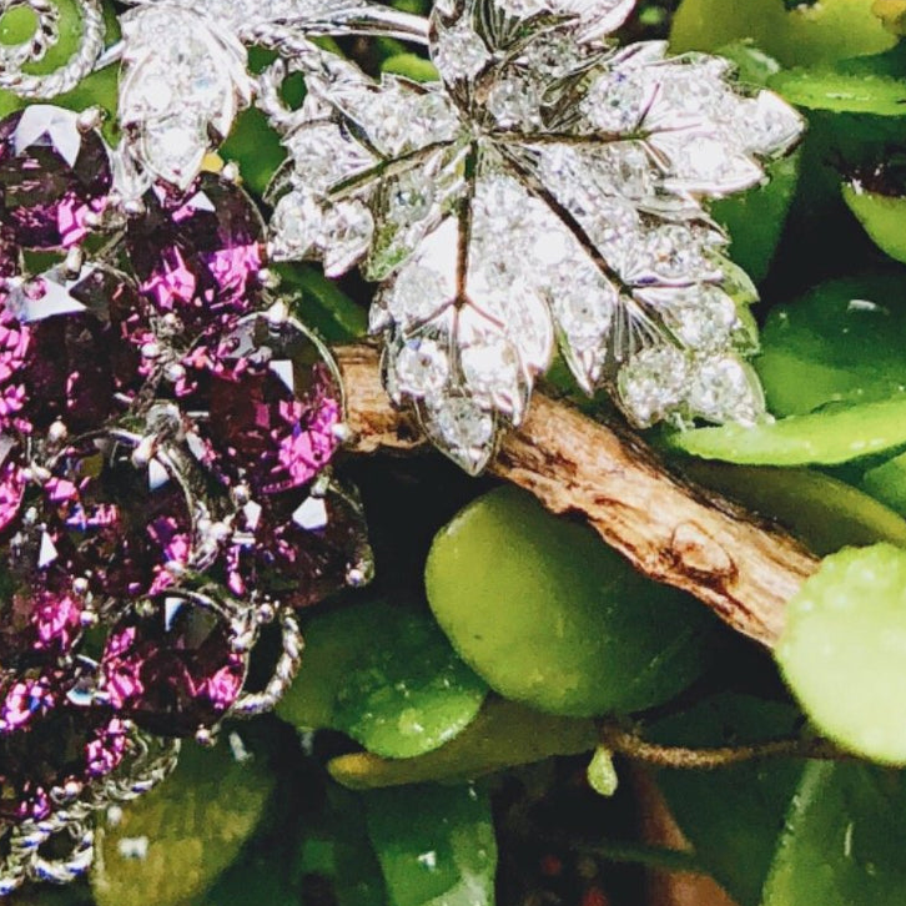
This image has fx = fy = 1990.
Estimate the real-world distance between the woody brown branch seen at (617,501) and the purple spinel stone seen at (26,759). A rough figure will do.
about 3 centimeters

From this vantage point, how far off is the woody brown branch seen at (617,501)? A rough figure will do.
about 9 centimeters

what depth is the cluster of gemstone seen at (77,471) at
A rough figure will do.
about 10 centimeters

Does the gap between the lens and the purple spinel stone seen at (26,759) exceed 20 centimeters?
no

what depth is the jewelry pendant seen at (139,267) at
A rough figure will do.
about 10 centimeters

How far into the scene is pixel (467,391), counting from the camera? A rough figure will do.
about 9 centimeters

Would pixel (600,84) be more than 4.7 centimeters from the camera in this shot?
yes

